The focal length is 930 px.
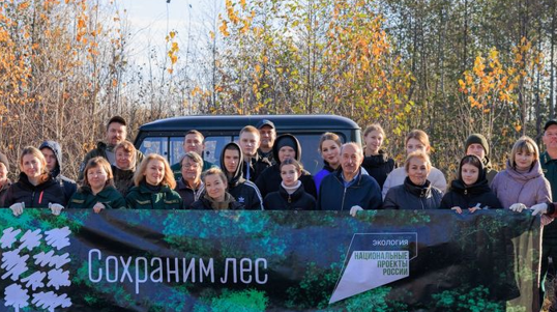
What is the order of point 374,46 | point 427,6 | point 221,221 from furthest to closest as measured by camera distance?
point 427,6 → point 374,46 → point 221,221

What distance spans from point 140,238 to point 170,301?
58 centimetres

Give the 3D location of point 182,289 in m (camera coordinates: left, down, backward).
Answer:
(0.81, 1.13, -7.92)

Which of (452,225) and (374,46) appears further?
(374,46)

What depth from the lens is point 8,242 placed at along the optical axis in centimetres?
787

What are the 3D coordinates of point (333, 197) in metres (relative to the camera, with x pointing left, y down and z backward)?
(-0.49, 0.37, -8.32)

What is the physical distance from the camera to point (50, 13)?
832 inches

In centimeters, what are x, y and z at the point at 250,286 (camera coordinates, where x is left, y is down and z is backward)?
(24, 110, -792)

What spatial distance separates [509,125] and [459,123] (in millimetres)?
1288

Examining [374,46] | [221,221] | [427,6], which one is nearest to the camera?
[221,221]

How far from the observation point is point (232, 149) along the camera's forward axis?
27.9 feet

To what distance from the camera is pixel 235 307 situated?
7.92 m

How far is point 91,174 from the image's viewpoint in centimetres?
807

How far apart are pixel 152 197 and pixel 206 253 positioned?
678 mm

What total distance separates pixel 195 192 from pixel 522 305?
296 centimetres

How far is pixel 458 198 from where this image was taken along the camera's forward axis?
26.7 ft

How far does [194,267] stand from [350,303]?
4.44 feet

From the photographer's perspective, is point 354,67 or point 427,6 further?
point 427,6

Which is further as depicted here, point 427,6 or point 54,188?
point 427,6

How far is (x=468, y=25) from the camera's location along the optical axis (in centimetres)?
2827

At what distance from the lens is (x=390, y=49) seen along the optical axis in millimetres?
19842

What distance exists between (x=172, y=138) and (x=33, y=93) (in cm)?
1015

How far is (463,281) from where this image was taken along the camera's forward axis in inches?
314
